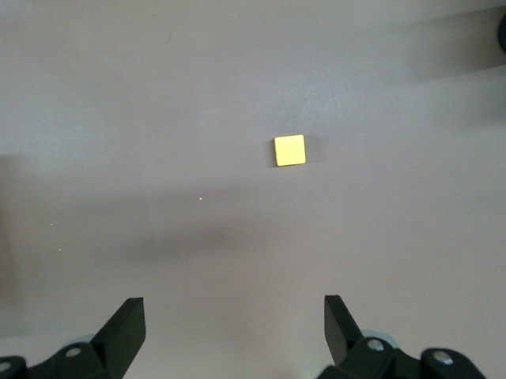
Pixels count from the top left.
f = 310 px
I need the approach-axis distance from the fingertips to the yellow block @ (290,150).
14.8 inches
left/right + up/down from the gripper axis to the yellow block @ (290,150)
3.0 inches right; 3.4 inches up
